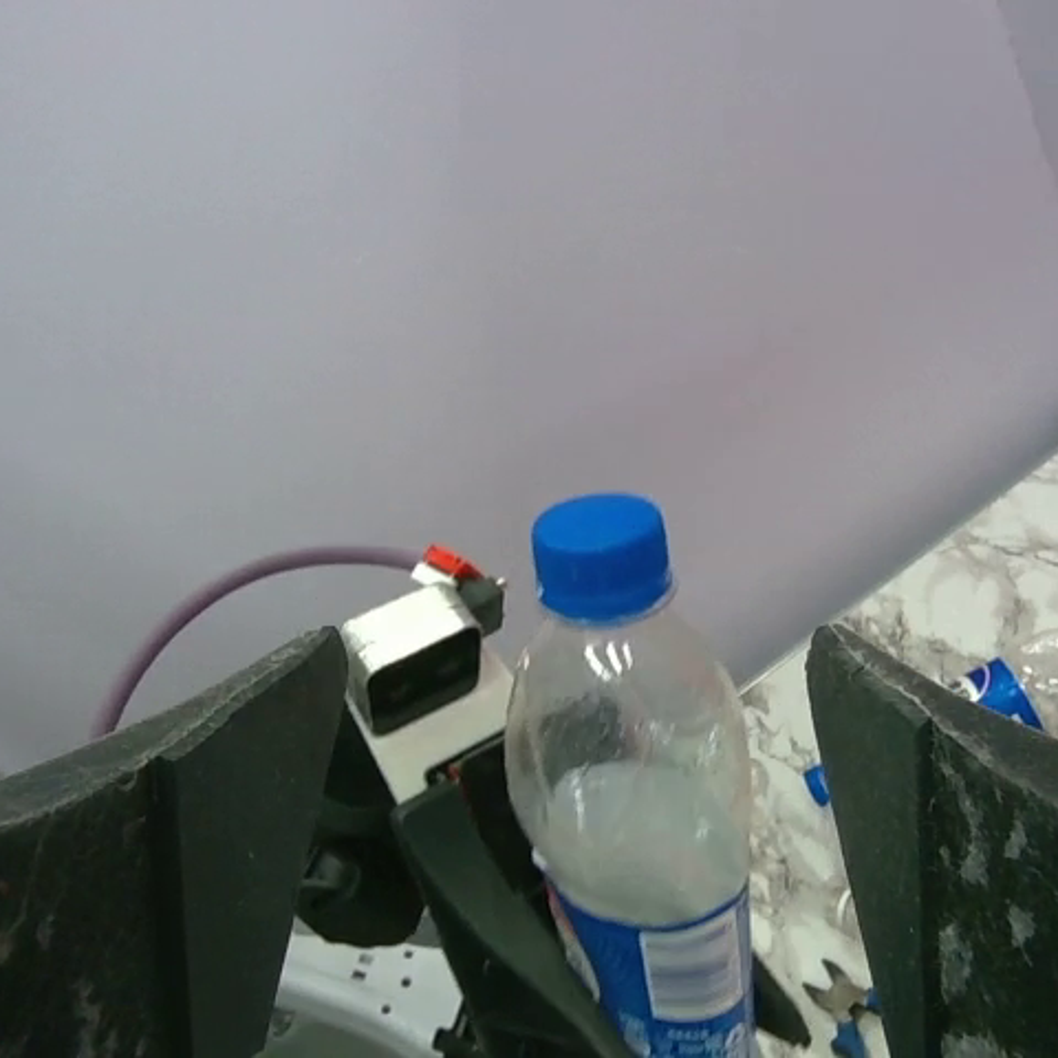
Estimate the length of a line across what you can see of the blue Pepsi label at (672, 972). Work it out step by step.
True size ≈ 4.8 cm
Edge pixels: (576, 972), (750, 972)
Apparent size = 750 − 576 = 174 px
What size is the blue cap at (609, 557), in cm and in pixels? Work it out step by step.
True size ≈ 2.9 cm
Edge pixels: (537, 566), (666, 550)
Apparent size = √((666 − 537)² + (566 − 550)²) = 130 px
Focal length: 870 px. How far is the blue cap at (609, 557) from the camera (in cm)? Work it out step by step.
Distance = focal length × true size ÷ apparent size = 870 × 2.9 ÷ 130 = 19.4 cm
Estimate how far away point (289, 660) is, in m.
0.13
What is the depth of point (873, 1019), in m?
0.54
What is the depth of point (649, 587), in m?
0.19
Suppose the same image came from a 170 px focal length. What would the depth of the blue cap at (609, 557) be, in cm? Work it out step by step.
Distance = focal length × true size ÷ apparent size = 170 × 2.9 ÷ 130 = 3.8 cm
